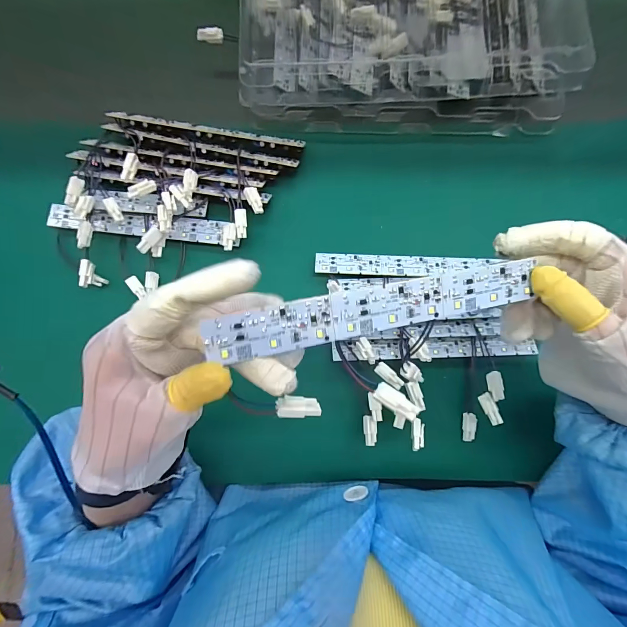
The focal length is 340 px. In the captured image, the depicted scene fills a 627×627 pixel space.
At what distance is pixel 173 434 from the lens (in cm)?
16.7

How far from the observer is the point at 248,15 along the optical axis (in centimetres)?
33.6

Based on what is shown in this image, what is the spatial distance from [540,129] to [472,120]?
0.241 feet

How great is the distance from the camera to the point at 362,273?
13.00 inches

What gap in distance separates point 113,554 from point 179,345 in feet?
0.473

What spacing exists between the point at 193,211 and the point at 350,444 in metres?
0.277

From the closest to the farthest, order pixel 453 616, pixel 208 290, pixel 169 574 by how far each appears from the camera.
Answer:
pixel 208 290, pixel 453 616, pixel 169 574

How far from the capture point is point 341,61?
0.341m

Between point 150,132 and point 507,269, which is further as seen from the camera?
point 150,132

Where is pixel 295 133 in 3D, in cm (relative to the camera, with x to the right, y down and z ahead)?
(-1.9, -18.9, 35.8)

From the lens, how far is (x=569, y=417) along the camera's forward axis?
241 millimetres

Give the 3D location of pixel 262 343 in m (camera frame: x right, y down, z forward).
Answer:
(-0.025, 0.015, 0.167)

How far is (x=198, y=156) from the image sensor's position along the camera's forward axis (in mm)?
336

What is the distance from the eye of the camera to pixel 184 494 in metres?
0.249

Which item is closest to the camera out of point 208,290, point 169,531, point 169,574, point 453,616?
point 208,290

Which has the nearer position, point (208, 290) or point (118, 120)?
point (208, 290)

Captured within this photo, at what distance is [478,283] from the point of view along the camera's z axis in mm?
193

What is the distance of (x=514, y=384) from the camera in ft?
1.062

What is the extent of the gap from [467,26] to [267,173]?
24.0 centimetres

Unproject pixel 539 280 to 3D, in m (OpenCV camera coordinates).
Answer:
(0.129, -0.019, 0.194)

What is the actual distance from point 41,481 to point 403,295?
27.8cm

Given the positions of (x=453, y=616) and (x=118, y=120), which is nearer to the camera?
(x=453, y=616)

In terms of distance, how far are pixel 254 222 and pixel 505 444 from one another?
327mm
